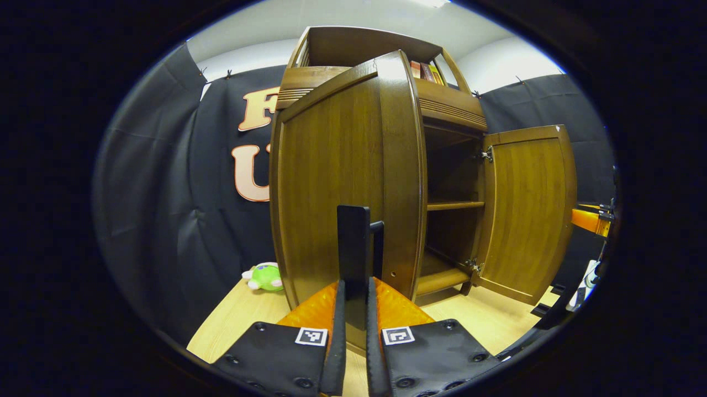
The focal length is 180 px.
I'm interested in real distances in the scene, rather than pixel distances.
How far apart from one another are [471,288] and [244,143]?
50.50 inches

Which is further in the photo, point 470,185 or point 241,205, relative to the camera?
point 241,205

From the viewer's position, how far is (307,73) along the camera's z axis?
0.297 meters

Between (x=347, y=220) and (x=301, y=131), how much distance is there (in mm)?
219

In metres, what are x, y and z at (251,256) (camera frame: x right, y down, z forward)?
(-0.584, 0.360, 0.851)

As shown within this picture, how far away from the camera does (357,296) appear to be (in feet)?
0.398

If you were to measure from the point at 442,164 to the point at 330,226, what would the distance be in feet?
1.894

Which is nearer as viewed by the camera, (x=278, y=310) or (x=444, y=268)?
(x=278, y=310)

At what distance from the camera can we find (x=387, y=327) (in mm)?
69

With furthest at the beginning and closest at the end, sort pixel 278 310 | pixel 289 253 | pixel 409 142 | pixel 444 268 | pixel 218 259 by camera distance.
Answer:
pixel 218 259 → pixel 444 268 → pixel 278 310 → pixel 289 253 → pixel 409 142

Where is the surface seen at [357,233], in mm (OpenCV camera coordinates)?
(4, 26, 124)

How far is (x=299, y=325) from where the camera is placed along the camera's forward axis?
7.0cm

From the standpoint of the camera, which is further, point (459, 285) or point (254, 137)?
point (254, 137)

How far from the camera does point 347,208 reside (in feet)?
0.417

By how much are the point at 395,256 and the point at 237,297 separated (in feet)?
2.143

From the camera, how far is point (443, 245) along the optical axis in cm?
62.6

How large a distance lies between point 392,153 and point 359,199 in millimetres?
65

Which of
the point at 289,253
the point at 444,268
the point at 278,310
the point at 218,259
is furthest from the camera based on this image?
the point at 218,259

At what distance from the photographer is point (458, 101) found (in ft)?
1.168

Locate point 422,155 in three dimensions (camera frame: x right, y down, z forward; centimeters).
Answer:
(5.9, -4.3, 13.6)

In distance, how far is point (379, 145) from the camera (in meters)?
0.165

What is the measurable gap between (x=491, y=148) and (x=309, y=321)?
0.556 m

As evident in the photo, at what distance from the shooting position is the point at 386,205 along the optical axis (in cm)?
16.0
